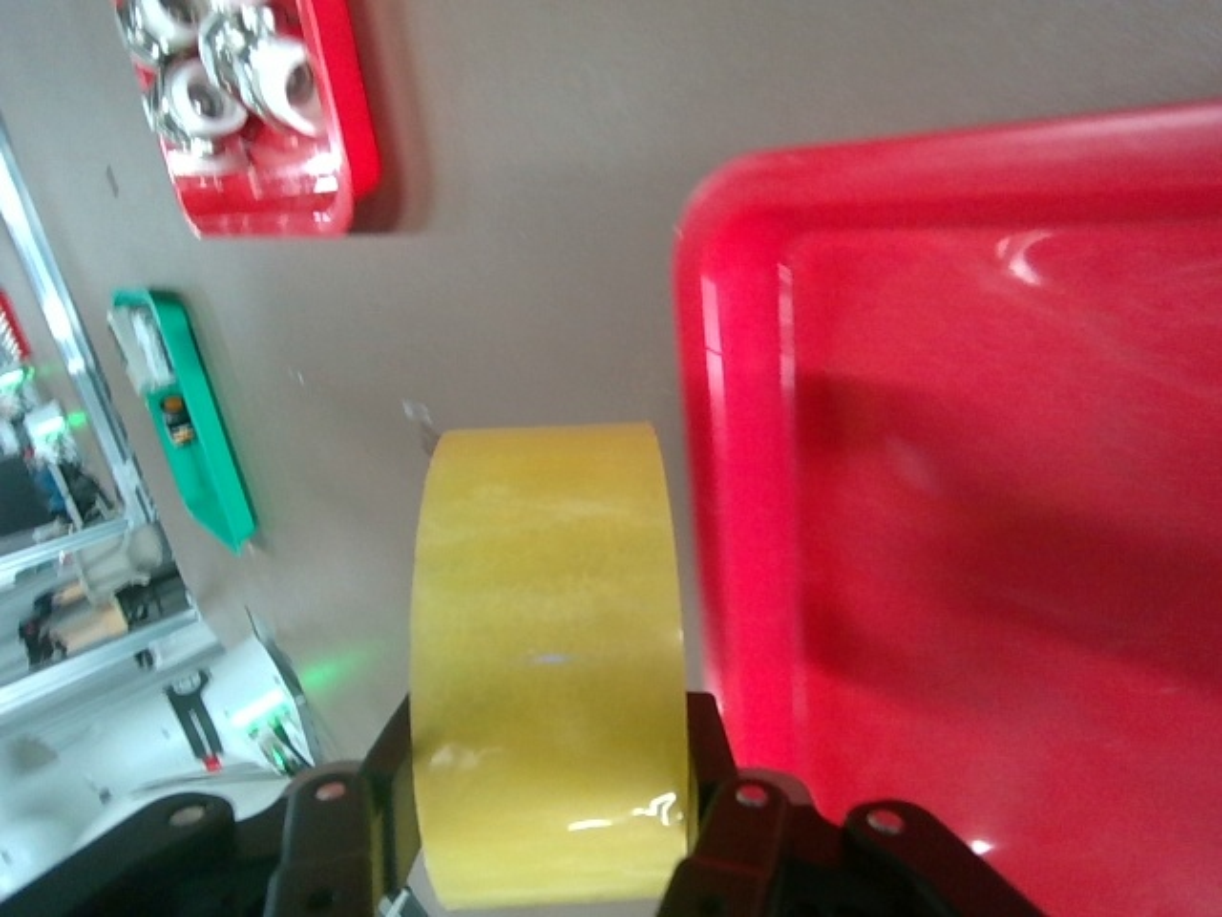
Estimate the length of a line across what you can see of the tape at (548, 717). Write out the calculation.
Physical span ≈ 4.9 cm
Edge pixels: (412, 672), (683, 658)
Span in the image = sqrt((683 - 412)^2 + (672 - 658)^2) = 271 px
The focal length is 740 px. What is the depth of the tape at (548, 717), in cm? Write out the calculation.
Distance = focal length * physical span / span in the image = 740 * 4.9 / 271 = 13.4 cm
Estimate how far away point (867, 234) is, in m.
0.212
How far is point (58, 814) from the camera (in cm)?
91.0
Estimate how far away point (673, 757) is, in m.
0.131
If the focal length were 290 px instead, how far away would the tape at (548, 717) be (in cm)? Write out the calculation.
Distance = focal length * physical span / span in the image = 290 * 4.9 / 271 = 5.2 cm
